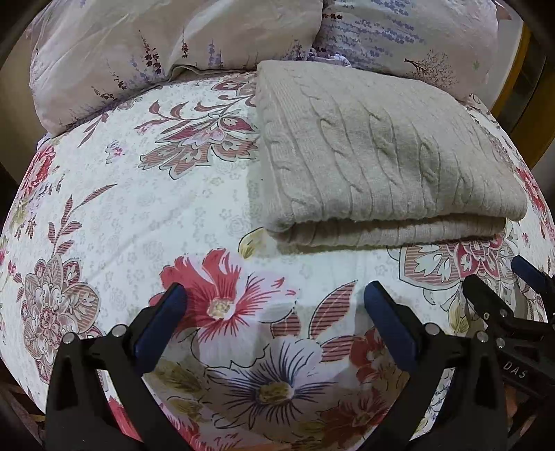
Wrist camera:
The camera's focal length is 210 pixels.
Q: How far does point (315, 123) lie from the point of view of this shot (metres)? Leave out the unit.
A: 0.102
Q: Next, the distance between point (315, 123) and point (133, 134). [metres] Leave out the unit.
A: 0.196
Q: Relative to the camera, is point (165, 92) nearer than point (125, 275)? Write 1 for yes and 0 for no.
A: 0
